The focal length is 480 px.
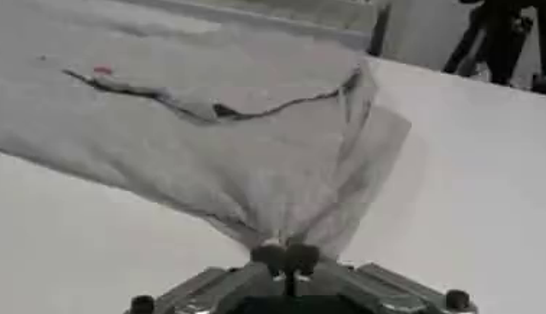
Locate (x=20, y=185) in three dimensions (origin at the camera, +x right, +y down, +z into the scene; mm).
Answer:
(-137, 16, 258)

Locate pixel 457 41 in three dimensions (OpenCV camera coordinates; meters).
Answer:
(0.496, -0.311, 1.283)

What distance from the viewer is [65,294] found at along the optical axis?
0.646 feet

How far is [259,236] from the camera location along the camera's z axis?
0.816ft

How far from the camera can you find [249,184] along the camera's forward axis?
0.899 ft

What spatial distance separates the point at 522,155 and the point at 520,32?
0.595 metres

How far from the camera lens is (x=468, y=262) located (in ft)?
0.812

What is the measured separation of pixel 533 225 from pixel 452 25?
110.3 cm

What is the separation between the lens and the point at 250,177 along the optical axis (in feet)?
0.926

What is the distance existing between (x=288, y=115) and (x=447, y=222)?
15.1cm

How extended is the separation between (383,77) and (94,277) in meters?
0.380

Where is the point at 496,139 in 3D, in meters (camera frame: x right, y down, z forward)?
(0.185, -0.014, 0.395)

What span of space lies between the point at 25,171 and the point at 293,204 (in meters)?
0.154

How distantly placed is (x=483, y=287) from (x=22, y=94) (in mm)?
333

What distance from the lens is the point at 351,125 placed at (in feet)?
1.200

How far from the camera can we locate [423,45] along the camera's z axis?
4.335 feet

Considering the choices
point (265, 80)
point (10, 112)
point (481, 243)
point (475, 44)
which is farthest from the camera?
point (475, 44)

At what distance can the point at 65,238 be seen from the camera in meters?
0.226

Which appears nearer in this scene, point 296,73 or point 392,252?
point 392,252

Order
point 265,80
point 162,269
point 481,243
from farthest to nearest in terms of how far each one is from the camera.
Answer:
point 265,80
point 481,243
point 162,269

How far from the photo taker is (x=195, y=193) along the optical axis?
27.1cm

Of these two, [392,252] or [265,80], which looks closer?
[392,252]

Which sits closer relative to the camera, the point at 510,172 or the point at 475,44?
the point at 510,172
